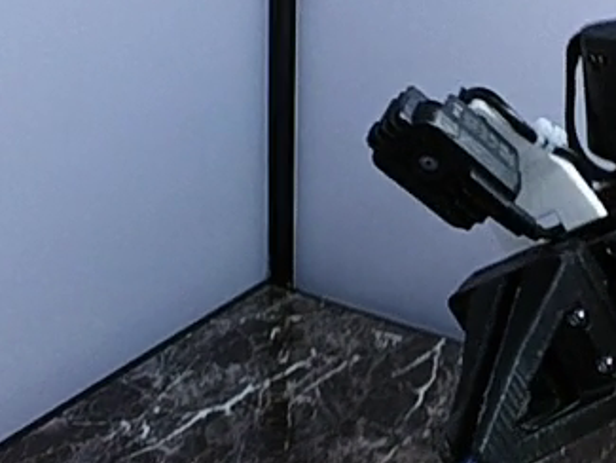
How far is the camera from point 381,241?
97.4cm

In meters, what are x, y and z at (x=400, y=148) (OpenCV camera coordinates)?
(0.033, -0.030, 0.230)

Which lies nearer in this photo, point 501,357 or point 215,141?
point 501,357

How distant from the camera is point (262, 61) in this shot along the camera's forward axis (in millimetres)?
944

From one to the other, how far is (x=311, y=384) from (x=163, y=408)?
17.9 cm

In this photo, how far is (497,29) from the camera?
0.772 meters

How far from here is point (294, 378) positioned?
77.7 cm

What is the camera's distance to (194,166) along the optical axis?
0.873 metres

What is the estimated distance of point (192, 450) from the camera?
2.131 ft

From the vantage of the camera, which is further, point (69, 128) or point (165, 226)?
point (165, 226)

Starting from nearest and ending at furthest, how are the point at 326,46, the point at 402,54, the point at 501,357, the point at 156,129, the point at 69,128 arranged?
1. the point at 501,357
2. the point at 69,128
3. the point at 156,129
4. the point at 402,54
5. the point at 326,46

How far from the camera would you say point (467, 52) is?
2.646 ft

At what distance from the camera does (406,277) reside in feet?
3.178

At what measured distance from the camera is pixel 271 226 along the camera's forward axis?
105.3 centimetres

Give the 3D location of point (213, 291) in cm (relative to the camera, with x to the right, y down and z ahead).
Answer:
(-14.1, 8.8, 95.5)

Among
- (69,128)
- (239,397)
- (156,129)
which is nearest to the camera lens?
(69,128)

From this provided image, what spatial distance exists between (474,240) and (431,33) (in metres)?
0.288

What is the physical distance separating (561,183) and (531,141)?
2.0 centimetres

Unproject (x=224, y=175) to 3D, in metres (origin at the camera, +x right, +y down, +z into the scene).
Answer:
(-0.120, -0.080, 0.929)

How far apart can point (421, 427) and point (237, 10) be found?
0.599 meters

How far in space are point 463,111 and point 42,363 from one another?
63.4 centimetres

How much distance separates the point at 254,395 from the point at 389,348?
198 millimetres
